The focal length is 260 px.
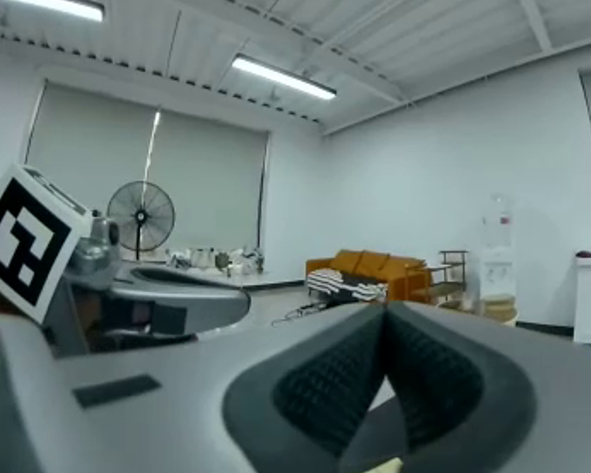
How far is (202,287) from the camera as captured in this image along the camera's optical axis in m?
0.237

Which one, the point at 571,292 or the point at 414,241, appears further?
the point at 414,241

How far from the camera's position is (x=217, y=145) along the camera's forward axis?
4118 millimetres

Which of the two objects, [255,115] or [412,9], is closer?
[412,9]

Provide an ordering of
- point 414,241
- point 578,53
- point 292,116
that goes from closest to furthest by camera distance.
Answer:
1. point 578,53
2. point 414,241
3. point 292,116

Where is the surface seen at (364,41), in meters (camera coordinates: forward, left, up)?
(2.092, -0.595, 1.972)

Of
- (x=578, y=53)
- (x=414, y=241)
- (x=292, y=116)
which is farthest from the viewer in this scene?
(x=292, y=116)

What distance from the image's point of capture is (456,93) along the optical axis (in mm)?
2353

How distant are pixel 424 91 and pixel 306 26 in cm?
166.4

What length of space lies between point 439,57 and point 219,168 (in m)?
3.585

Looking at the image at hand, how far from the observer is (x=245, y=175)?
14.301ft

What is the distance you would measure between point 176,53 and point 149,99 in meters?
1.093

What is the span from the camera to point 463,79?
2076mm

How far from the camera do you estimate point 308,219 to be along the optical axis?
4753mm

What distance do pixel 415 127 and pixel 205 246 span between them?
11.842 feet

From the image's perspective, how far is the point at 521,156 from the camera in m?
1.801

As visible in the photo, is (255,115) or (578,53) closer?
(578,53)

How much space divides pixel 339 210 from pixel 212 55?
2.988 m

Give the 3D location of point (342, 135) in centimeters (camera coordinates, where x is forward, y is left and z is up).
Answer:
(430.6, -77.4, 177.3)

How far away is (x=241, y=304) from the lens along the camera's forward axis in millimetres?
239

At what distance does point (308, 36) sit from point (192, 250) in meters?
3.323

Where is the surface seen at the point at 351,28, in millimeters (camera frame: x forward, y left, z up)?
(1836, -389, 1875)

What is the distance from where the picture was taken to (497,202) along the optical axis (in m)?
1.781
